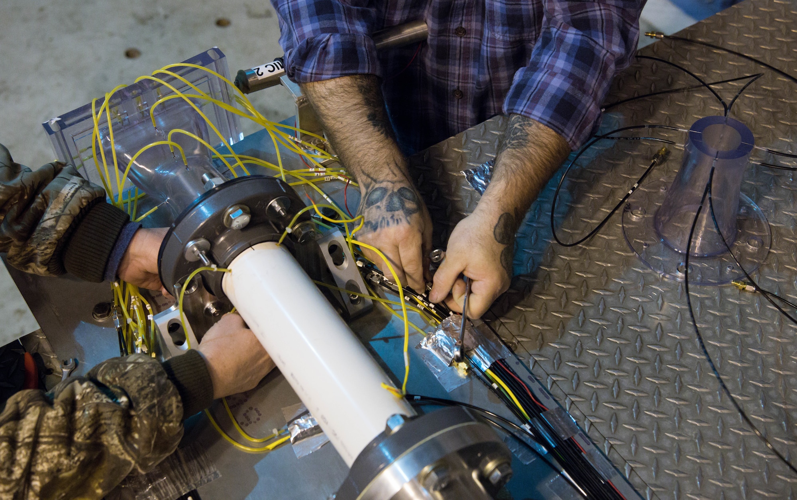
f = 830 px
Measured point to point, the surface at column 756, row 254 and the dark knit cuff at column 94, row 242 are 86.7 centimeters apart.
Measured point to point, the metal tube at column 378, row 38 and the white pvc pipe at column 311, row 348 are 54.8 centimeters apart.
Measured point to point, the surface at column 532, row 19 and the surface at column 311, row 258 are 53.0 centimeters apart.
Of the dark knit cuff at column 94, row 242 and the metal tube at column 378, row 38, the one nearer the lens is the dark knit cuff.
In camera coordinates, the white pvc pipe has a depth of 87.6 centimeters.
